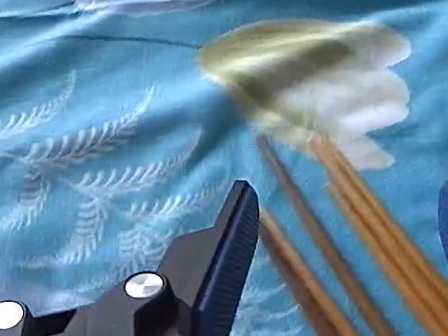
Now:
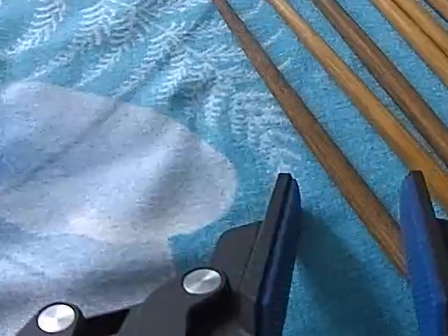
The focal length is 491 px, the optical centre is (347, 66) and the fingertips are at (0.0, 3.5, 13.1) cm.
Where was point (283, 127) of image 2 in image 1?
out of view
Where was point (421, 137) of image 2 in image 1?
out of view
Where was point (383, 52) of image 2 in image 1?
[375, 300]
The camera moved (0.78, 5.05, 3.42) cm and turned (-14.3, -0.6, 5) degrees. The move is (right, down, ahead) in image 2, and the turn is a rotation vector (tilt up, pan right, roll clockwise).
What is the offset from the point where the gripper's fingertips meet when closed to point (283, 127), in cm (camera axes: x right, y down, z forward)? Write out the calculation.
In image 1: out of view, so can't triangulate
Estimated depth ≈ 14.3 cm
Right of the camera = (x - centre x) × depth / focal length = (283 - 347) × 14.3 / 491 = -1.9 cm
Down from the camera = (y - centre y) × depth / focal length = (127 - 66) × 14.3 / 491 = 1.8 cm
From the fingertips = (right, down, depth) - fingertips = (-1.9, 1.8, 14.3) - (0.0, 3.5, 13.1) = (-1.9, -1.7, 1.2) cm
Between the fingers? no
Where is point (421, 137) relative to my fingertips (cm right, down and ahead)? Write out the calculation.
In image 1: out of view, so can't triangulate
Estimated depth ≈ 14.8 cm
Right of the camera = (x - centre x) × depth / focal length = (421 - 347) × 14.8 / 491 = 2.2 cm
Down from the camera = (y - centre y) × depth / focal length = (137 - 66) × 14.8 / 491 = 2.1 cm
From the fingertips = (right, down, depth) - fingertips = (2.2, 2.1, 14.8) - (0.0, 3.5, 13.1) = (2.2, -1.4, 1.7) cm
Between the fingers? no
